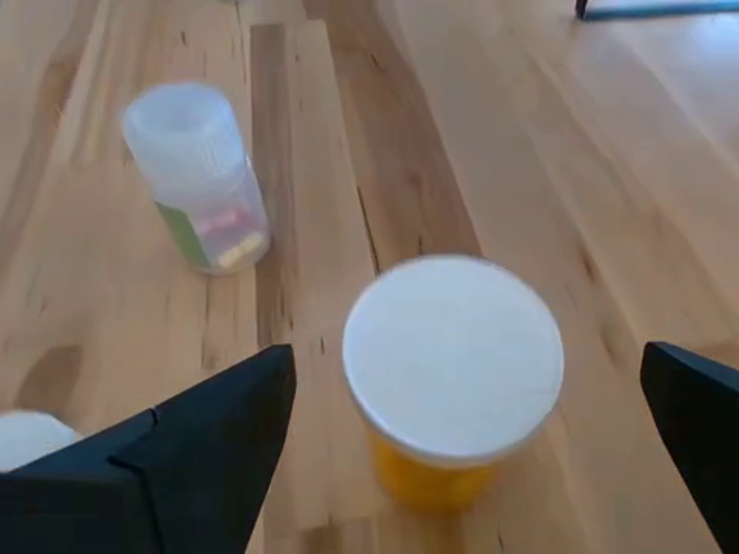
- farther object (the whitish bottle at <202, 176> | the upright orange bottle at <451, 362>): The whitish bottle.
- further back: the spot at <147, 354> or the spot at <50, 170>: The spot at <50, 170>.
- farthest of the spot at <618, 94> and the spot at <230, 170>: The spot at <618, 94>.
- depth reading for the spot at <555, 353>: 9.8 centimetres.
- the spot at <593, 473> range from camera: 14.4 centimetres.
